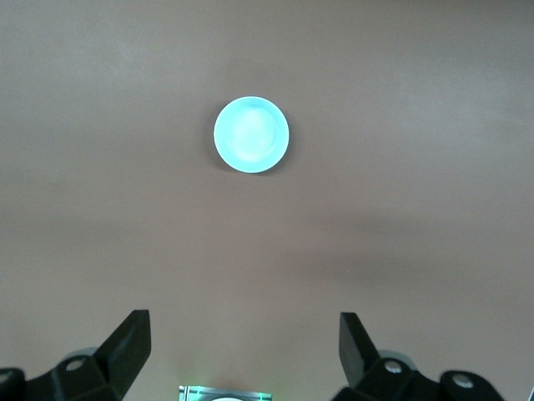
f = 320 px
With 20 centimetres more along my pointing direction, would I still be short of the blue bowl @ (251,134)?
yes
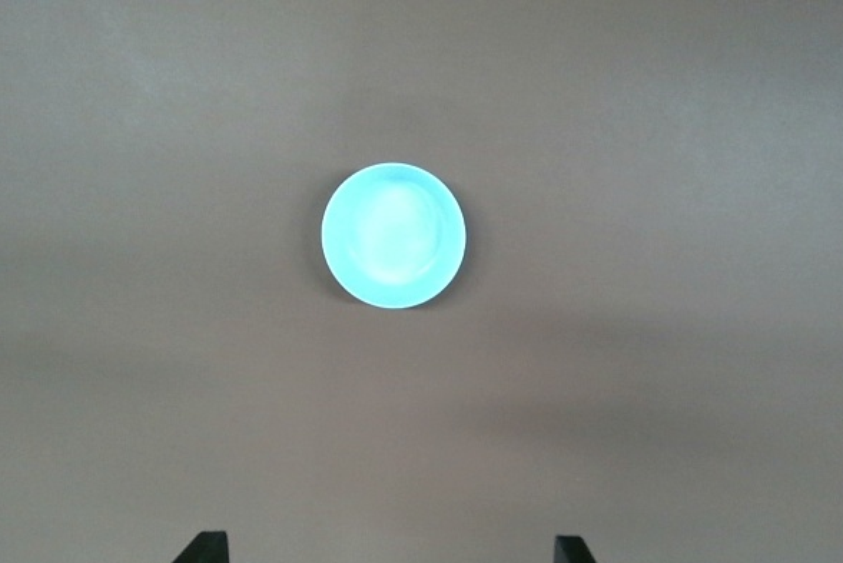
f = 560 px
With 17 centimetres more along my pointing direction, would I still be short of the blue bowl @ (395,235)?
yes
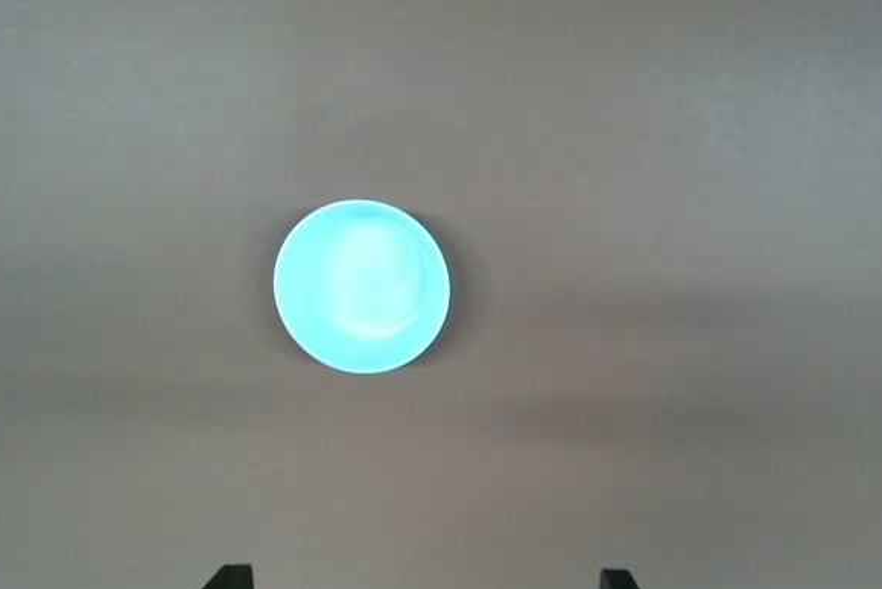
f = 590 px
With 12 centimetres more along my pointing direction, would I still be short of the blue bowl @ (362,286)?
yes
